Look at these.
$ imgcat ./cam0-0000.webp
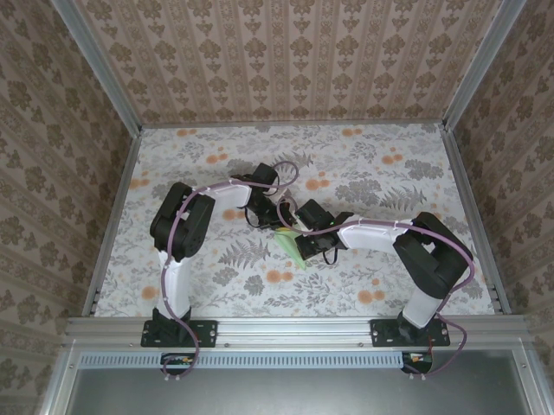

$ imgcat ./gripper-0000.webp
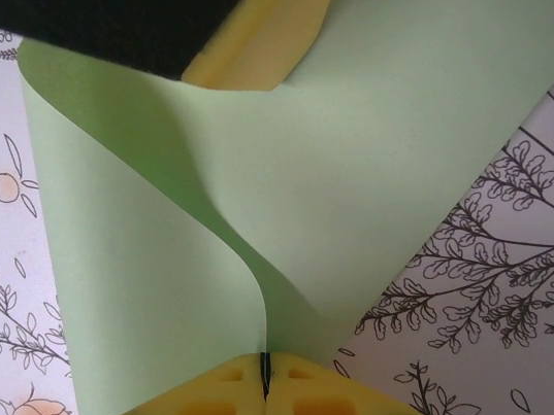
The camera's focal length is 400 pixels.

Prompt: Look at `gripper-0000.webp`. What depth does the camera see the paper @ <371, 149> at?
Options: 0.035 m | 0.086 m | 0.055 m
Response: 0.086 m

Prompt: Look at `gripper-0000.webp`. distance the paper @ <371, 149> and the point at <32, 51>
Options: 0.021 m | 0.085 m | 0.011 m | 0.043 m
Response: 0.085 m

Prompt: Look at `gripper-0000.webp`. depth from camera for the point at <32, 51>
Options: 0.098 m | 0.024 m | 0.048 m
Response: 0.098 m

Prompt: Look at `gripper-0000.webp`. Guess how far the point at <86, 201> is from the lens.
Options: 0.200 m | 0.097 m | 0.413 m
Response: 0.097 m

